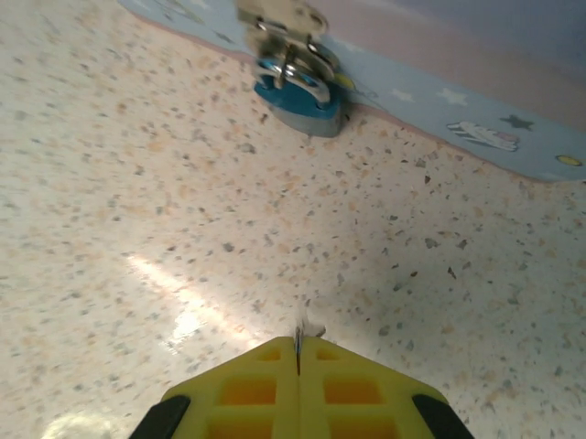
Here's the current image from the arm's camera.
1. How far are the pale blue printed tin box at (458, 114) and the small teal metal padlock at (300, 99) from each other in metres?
approx 0.040 m
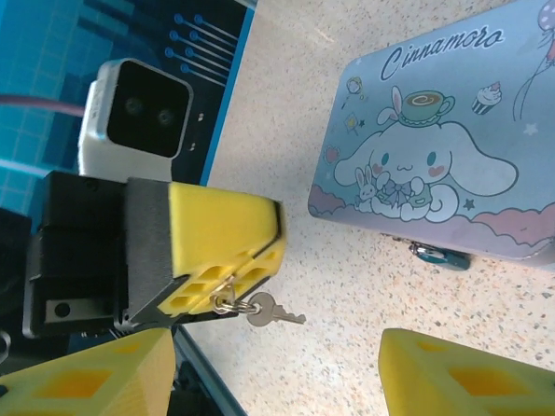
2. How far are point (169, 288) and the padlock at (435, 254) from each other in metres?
approx 0.175 m
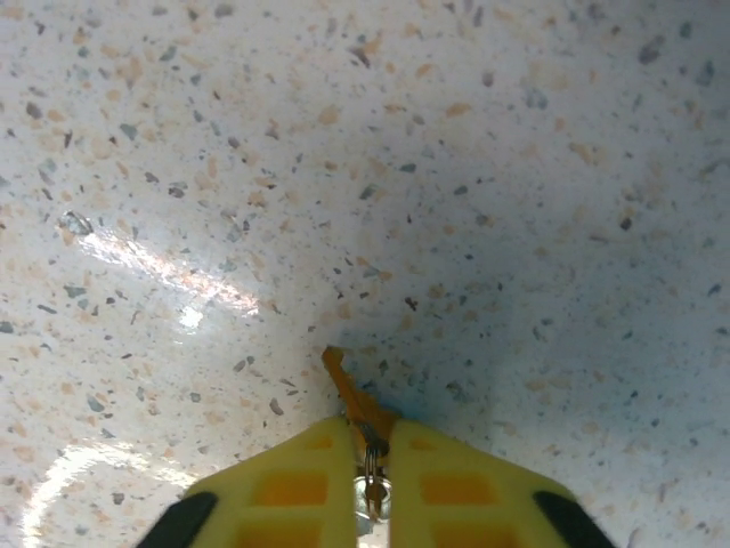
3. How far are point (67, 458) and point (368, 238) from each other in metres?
approx 0.085 m
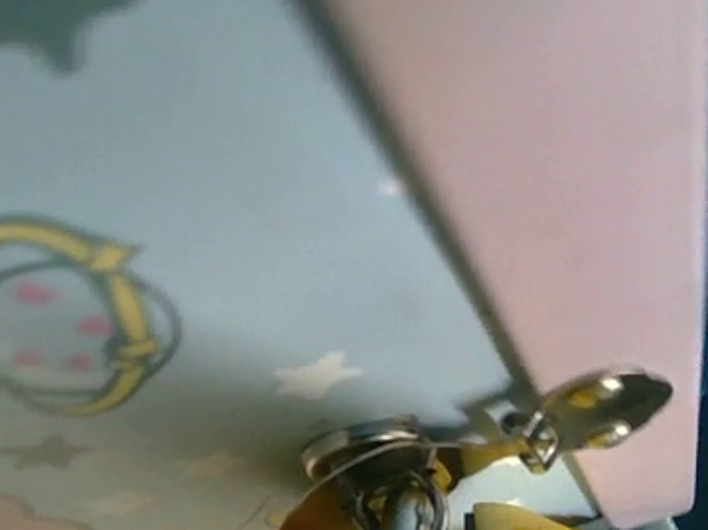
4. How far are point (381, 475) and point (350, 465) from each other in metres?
approx 0.004 m
